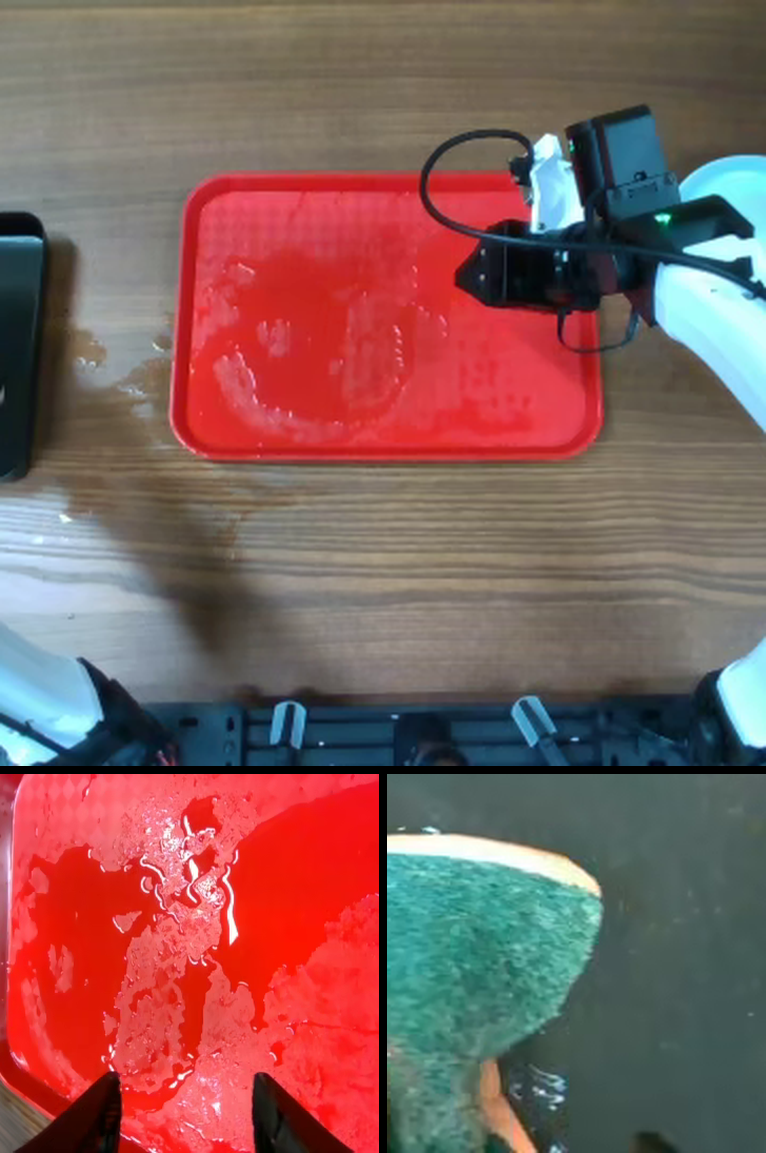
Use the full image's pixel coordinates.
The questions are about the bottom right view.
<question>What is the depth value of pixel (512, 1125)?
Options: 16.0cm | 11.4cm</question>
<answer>11.4cm</answer>
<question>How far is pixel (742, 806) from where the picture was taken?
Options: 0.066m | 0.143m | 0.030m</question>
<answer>0.143m</answer>
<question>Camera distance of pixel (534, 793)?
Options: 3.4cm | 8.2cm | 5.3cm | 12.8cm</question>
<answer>12.8cm</answer>
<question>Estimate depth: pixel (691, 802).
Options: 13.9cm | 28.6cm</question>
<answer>13.9cm</answer>
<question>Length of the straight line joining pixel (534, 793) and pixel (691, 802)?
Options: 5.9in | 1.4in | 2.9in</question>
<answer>1.4in</answer>
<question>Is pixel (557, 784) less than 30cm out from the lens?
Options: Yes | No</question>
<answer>Yes</answer>
